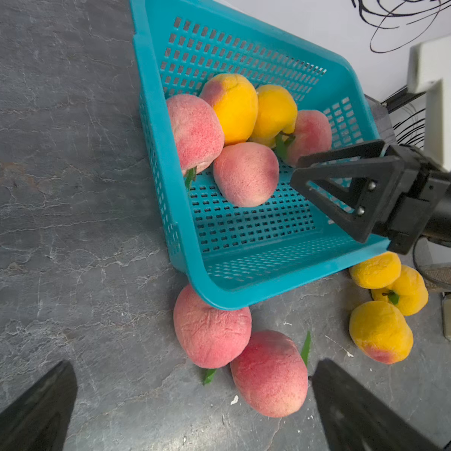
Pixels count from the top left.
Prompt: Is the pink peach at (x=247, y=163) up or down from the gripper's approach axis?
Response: up

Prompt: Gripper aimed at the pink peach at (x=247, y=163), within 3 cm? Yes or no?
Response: No.

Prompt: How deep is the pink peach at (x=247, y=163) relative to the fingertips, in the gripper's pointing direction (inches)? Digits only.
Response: 8.2

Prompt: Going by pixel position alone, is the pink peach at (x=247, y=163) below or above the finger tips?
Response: Above.

